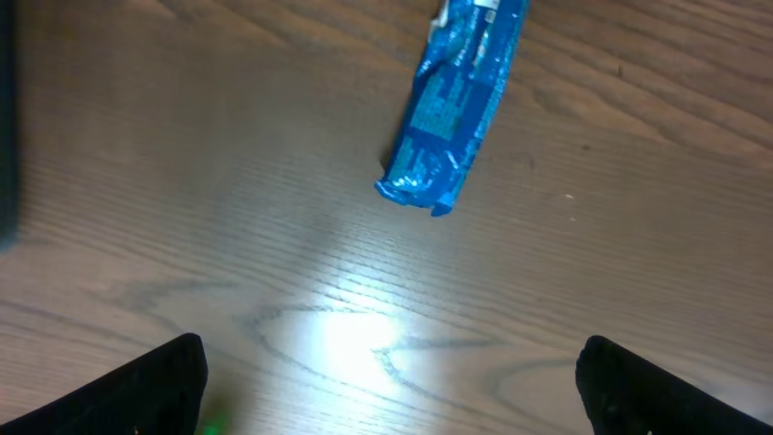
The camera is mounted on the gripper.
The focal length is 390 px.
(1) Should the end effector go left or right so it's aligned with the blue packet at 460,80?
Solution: right
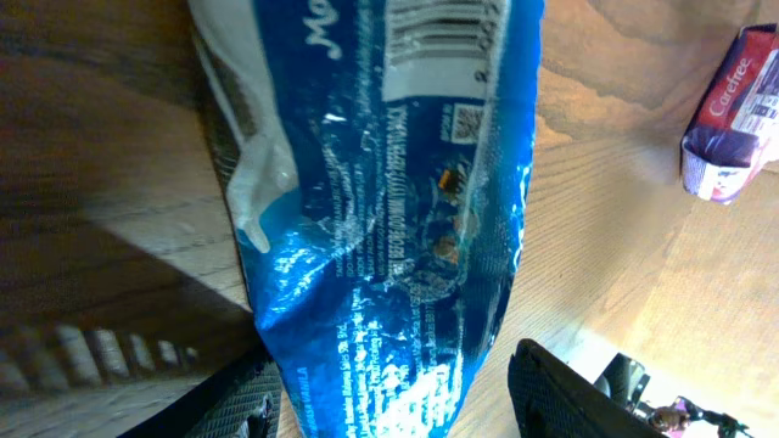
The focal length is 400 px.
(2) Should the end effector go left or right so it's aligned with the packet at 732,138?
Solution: right
